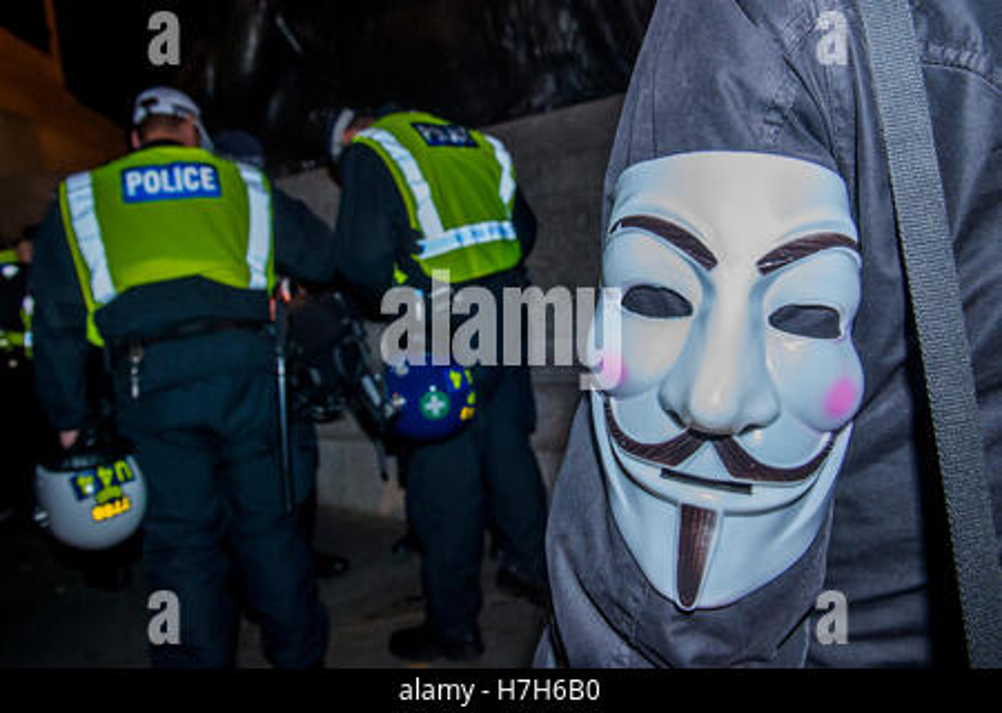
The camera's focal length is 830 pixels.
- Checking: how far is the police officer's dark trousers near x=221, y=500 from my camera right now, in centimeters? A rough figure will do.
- 231 cm
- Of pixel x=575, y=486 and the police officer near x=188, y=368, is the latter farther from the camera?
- yes
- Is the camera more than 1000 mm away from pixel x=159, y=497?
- yes
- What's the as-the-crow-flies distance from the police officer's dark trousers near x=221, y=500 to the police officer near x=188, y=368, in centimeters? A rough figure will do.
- 39 cm
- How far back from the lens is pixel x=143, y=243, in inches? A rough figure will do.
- 85 in
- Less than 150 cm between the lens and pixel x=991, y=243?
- yes
